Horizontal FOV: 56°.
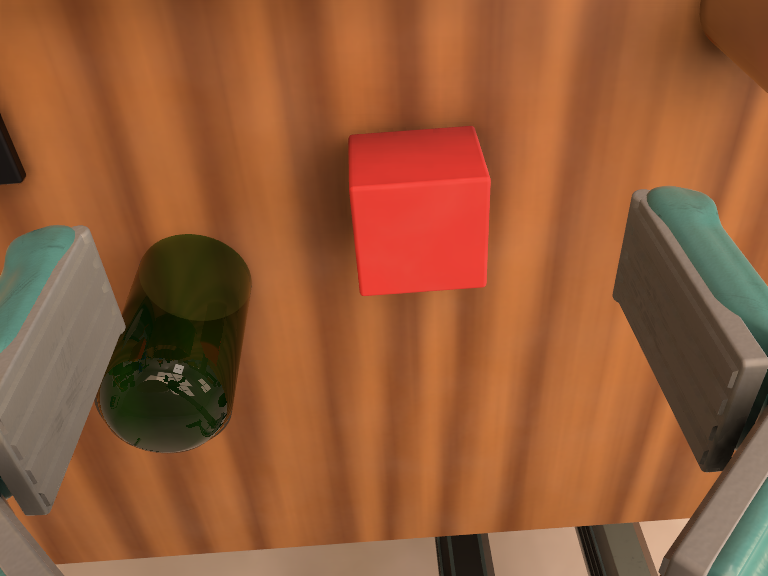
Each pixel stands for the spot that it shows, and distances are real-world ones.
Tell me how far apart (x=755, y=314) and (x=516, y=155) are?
0.856 feet

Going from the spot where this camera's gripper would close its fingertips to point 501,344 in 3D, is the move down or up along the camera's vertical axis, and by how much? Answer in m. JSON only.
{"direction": "down", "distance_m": 0.040}

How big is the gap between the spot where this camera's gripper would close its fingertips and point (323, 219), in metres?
0.238

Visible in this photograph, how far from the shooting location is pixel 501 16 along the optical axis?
309mm

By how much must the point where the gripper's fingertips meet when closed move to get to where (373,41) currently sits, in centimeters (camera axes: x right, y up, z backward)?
(-0.1, 10.2, -17.7)

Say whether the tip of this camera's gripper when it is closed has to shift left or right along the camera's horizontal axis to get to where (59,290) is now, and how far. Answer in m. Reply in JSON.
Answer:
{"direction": "left", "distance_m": 0.049}

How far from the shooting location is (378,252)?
32.3 cm

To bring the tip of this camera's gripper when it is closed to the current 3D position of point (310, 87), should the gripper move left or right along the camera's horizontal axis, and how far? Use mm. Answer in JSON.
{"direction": "left", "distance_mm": 30}

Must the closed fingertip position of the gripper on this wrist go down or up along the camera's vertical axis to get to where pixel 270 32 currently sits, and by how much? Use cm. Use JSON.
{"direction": "up", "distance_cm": 10.4}

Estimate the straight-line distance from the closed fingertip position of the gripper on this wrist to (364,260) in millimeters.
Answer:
190

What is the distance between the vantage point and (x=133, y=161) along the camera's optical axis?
34.5 centimetres

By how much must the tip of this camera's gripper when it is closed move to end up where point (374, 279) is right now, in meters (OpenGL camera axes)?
(-0.001, -0.002, -0.197)

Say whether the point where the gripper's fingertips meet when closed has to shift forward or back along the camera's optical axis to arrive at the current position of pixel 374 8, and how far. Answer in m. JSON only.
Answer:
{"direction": "forward", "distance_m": 0.168}

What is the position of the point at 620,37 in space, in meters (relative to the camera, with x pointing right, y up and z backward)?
(0.104, 0.110, -0.317)

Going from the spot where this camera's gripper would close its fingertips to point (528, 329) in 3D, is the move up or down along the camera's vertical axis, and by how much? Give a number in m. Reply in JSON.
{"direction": "down", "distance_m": 0.030}

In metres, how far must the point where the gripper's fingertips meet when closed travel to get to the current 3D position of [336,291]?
0.266

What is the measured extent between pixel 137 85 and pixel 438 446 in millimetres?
299

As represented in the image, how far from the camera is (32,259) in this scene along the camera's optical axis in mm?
119

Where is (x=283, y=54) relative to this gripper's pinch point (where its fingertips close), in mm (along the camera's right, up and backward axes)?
(-40, 97, -179)
